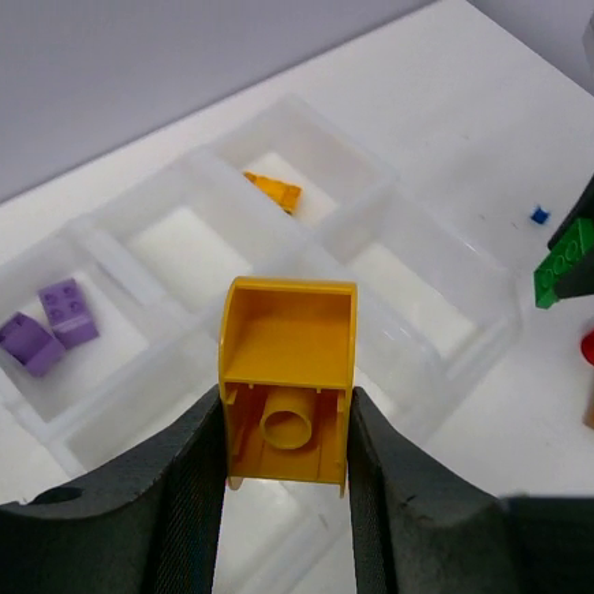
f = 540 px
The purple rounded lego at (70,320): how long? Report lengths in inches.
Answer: around 2.2 inches
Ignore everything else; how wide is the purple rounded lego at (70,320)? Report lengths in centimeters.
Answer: 3.1 centimeters wide.
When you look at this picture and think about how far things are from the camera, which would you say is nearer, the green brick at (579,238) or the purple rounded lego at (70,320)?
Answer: Pretty sure it's the green brick.
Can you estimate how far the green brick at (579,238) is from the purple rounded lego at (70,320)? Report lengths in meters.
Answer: Close to 0.391 meters.
